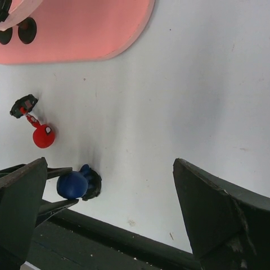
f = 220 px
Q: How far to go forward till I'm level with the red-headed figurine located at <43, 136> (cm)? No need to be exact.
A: Approx. 17 centimeters.
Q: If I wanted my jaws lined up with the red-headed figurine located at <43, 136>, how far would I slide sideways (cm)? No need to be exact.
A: 12 centimeters to the left, more or less.
